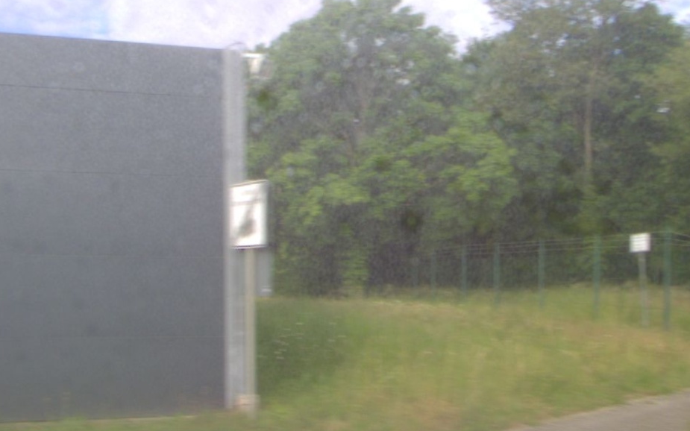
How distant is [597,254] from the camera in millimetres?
41899

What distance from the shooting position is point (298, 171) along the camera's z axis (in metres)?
28.7

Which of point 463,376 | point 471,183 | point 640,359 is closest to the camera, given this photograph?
point 463,376

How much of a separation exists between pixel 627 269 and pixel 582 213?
4.35 meters

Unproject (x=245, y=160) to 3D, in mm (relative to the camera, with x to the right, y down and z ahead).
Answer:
(-1054, -554, 7837)

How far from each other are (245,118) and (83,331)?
2697 millimetres

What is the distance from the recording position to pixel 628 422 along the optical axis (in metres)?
7.54

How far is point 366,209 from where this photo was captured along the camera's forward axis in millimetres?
30905

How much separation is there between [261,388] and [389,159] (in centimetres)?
2256

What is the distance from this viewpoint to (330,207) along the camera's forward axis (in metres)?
31.1

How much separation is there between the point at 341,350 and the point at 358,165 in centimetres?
2226

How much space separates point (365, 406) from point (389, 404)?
0.27 metres

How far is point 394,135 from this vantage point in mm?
32190

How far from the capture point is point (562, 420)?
25.1ft

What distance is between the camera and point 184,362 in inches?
297

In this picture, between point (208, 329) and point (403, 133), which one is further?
point (403, 133)

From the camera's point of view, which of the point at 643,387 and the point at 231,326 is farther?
the point at 643,387

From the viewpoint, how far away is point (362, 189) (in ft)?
107

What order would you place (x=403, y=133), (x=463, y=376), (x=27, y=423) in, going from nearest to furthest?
1. (x=27, y=423)
2. (x=463, y=376)
3. (x=403, y=133)

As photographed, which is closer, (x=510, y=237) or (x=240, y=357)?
(x=240, y=357)

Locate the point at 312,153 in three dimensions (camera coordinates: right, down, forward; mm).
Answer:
(-1279, -2336, 29537)

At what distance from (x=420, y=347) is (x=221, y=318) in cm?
280

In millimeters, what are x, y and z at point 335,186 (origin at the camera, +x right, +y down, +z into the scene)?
(-367, -1054, 28491)
